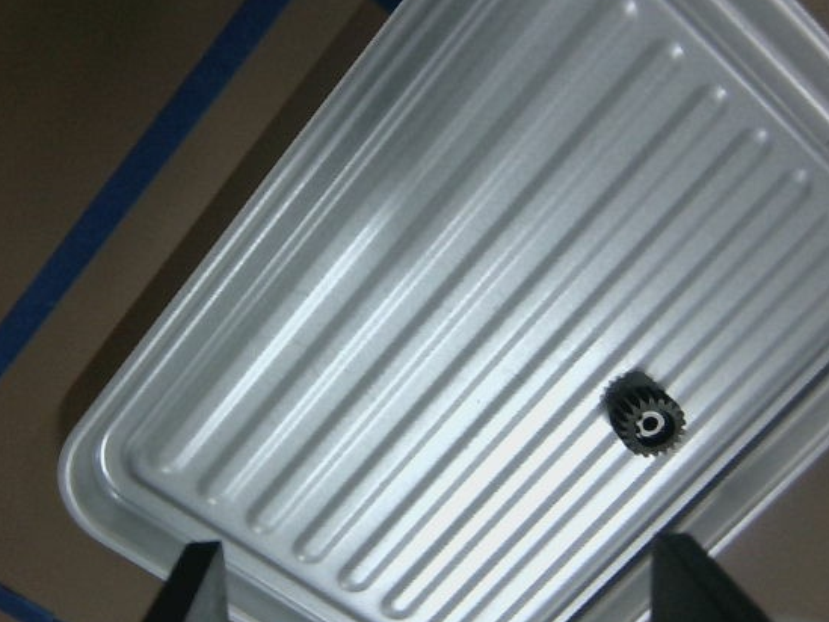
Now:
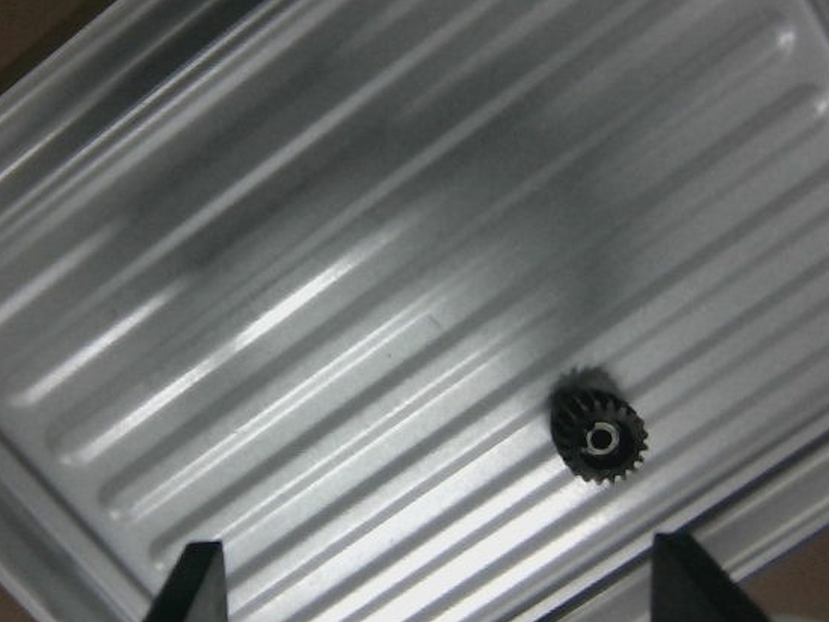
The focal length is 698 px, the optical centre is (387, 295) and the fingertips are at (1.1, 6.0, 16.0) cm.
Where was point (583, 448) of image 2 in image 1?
[638, 433]
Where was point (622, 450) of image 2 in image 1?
[667, 428]
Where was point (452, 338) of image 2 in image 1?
[522, 377]
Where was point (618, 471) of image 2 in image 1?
[667, 445]
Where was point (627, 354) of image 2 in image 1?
[655, 355]
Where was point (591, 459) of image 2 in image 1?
[645, 440]
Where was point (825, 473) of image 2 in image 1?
[825, 402]
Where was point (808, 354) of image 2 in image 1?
[793, 320]
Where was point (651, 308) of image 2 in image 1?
[665, 319]
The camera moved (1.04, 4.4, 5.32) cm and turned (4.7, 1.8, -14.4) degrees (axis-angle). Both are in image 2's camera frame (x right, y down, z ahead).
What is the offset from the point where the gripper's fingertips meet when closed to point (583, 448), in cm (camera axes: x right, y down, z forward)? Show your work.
In image 1: (638, 433)
Lens distortion: small
Corrected for the turn = (638, 433) rotated by (-4.7, -1.8, 14.4) degrees = (569, 548)
Disparity in y = 548 - 448 = 100 px
Pixels from centre = 548 - 295 = 253 px
Depth = (focal length * move down - pixels from centre * move ahead) / disparity = (698 * 4.4 - 253 * 5.32) / 100 = (3071.2 - 1345.96) / 100 = 1725.24 / 100 = 17.3 cm
Right of the camera = (x - centre x) * depth / focal length = (583 - 387) * 17.3 / 698 = 4.9 cm
Down from the camera = (y - centre y) * depth / focal length = (448 - 295) * 17.3 / 698 = 3.8 cm
Offset = (right, down, depth) - fingertips = (4.9, 3.8, 17.3) - (1.1, 6.0, 16.0) = (3.8, -2.2, 1.3) cm
Is that point where the fingertips would close? no
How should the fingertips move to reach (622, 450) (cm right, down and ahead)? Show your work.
In image 1: (667, 428)
Lens distortion: small
Corrected for the turn = (667, 428) rotated by (-4.7, -1.8, 14.4) degrees = (599, 550)
Disparity in y = 550 - 450 = 100 px
Pixels from centre = 550 - 295 = 255 px
Depth = (focal length * move down - pixels from centre * move ahead) / disparity = (698 * 4.4 - 255 * 5.32) / 100 = (3071.2 - 1356.6) / 100 = 1714.6 / 100 = 17.1 cm
Right of the camera = (x - centre x) * depth / focal length = (622 - 387) * 17.1 / 698 = 5.8 cm
Down from the camera = (y - centre y) * depth / focal length = (450 - 295) * 17.1 / 698 = 3.8 cm
Offset = (right, down, depth) - fingertips = (5.8, 3.8, 17.1) - (1.1, 6.0, 16.0) = (4.7, -2.2, 1.1) cm
Is that point where the fingertips would close? no
